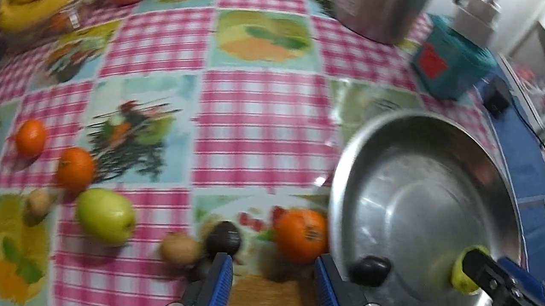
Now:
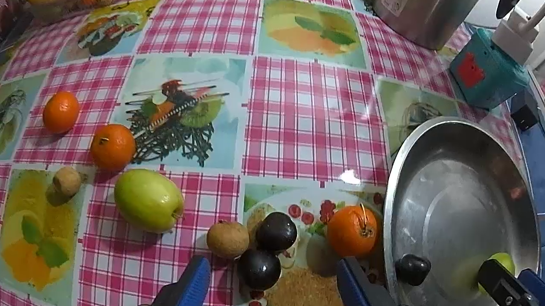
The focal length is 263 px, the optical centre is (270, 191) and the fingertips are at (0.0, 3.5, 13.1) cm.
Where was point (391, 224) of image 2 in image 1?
[342, 225]
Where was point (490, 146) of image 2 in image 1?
[455, 136]
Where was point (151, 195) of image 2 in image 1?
[105, 211]
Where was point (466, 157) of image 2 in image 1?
[430, 151]
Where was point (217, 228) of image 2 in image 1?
[166, 239]
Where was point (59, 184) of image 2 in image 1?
[31, 206]
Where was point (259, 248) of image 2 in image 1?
[209, 257]
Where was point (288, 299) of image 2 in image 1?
out of view
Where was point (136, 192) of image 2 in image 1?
[91, 210]
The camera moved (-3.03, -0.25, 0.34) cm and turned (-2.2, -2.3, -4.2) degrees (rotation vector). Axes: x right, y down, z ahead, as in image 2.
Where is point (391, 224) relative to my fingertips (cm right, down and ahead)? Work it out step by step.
Match in image 1: (342, 225)
Lens distortion: too large to triangulate
Depth ≈ 16.2 cm
Right of the camera ≈ 8.1 cm
Down from the camera ≈ 2.2 cm
From the fingertips = (right, down, depth) - fingertips = (8.1, 2.2, 16.2) - (0.0, 3.5, 13.1) = (8.1, -1.3, 3.1) cm
Would closing now pinch that exact spot? no
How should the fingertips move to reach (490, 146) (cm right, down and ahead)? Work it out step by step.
Match in image 1: (455, 136)
Lens distortion: too large to triangulate
Depth ≈ 20.5 cm
Right of the camera ≈ 23.6 cm
Down from the camera ≈ -4.8 cm
From the fingertips = (right, down, depth) - fingertips = (23.6, -4.8, 20.5) - (0.0, 3.5, 13.1) = (23.6, -8.3, 7.4) cm
Would closing now pinch that exact spot? no
